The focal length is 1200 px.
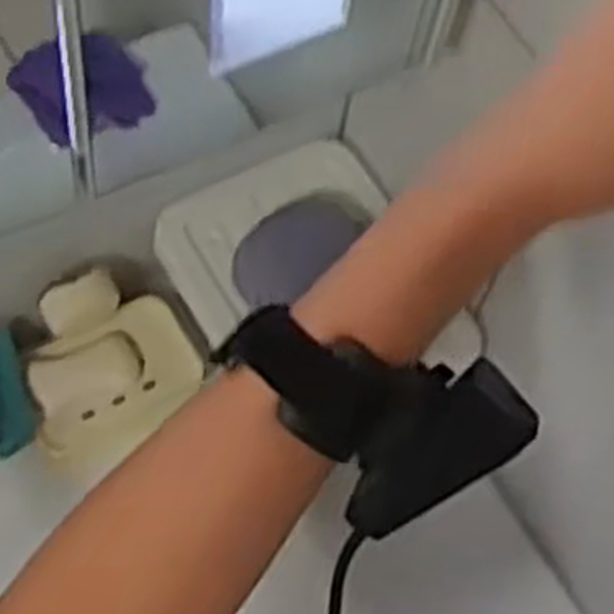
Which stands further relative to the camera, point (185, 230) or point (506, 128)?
point (185, 230)

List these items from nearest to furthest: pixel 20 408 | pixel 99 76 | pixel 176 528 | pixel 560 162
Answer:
pixel 560 162 → pixel 176 528 → pixel 20 408 → pixel 99 76

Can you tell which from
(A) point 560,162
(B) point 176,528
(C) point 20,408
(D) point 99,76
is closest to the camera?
(A) point 560,162

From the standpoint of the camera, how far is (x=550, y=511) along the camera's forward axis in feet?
2.67

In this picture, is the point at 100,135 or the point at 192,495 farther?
the point at 100,135

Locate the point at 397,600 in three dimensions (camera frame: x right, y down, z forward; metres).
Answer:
(0.066, 0.215, 0.878)

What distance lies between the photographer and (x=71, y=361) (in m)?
0.86

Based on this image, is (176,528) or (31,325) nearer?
(176,528)

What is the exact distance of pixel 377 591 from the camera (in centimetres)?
87.4

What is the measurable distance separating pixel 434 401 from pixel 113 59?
69.8 centimetres

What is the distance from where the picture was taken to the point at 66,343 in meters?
0.86

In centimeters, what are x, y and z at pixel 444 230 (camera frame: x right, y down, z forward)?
(4.0, -2.2, 35.3)

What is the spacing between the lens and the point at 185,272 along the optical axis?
34.33 inches

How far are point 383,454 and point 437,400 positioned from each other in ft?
0.09

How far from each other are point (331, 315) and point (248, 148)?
542mm

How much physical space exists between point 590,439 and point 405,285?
445 millimetres

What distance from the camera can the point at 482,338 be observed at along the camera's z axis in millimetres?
828

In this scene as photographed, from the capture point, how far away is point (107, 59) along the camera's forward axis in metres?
1.03

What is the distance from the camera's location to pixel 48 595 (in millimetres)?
389

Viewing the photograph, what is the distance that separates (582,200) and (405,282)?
5.6 cm

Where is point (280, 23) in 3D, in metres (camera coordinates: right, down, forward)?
(-0.015, -0.164, 0.697)

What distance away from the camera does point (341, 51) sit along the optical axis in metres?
0.87

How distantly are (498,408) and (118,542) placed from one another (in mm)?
133
